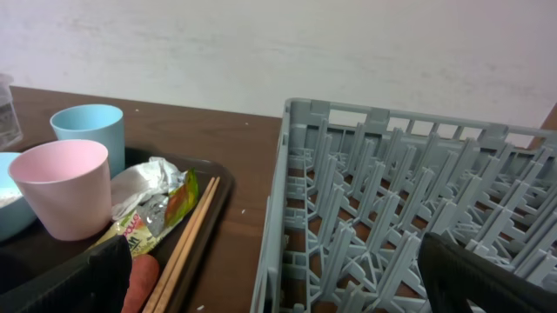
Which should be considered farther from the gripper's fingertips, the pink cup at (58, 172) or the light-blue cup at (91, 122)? light-blue cup
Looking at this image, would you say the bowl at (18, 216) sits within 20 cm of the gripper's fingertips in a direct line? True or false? False
